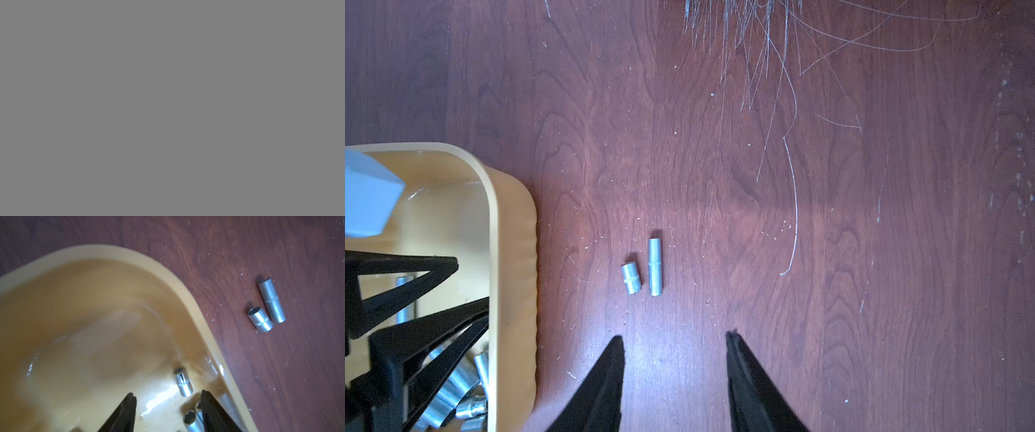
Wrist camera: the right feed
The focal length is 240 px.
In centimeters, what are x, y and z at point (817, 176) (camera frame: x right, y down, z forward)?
(12.1, -2.9, 21.1)

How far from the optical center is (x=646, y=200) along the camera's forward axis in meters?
0.22

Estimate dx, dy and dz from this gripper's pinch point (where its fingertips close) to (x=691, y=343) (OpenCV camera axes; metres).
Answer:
(0.009, 0.058, 0.119)

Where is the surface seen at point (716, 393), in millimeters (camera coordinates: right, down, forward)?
(32, 147, 211)

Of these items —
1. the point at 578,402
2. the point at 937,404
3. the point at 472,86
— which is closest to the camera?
the point at 578,402

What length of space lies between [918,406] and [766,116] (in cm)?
26.0

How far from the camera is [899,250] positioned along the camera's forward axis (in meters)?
0.20

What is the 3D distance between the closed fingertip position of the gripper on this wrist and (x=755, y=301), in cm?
13.6

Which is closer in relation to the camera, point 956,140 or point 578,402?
point 578,402

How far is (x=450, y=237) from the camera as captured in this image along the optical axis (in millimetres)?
230

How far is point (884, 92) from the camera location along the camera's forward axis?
209 mm

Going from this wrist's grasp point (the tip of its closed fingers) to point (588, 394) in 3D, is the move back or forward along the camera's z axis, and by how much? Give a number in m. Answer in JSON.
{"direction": "back", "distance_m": 0.029}

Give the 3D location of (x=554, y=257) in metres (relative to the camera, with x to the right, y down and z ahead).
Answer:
(-0.117, 0.039, 0.226)

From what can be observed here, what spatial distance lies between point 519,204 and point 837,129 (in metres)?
0.28

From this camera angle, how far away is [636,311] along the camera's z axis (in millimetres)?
219

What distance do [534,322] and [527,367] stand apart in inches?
1.29

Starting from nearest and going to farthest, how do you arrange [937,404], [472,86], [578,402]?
[578,402]
[937,404]
[472,86]

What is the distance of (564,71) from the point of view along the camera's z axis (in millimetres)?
232

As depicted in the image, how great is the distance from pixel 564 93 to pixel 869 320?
1.090 feet

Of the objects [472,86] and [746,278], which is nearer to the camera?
[746,278]

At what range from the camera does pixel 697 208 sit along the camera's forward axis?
0.22 m

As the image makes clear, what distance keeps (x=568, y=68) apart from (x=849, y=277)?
0.31m

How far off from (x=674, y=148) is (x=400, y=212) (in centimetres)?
27.0

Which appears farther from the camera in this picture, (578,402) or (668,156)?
(668,156)

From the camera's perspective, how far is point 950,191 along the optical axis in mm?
203

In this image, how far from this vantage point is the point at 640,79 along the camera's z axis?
0.23 meters

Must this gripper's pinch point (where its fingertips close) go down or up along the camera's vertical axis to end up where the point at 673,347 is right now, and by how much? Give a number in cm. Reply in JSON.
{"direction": "down", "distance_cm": 6.1}
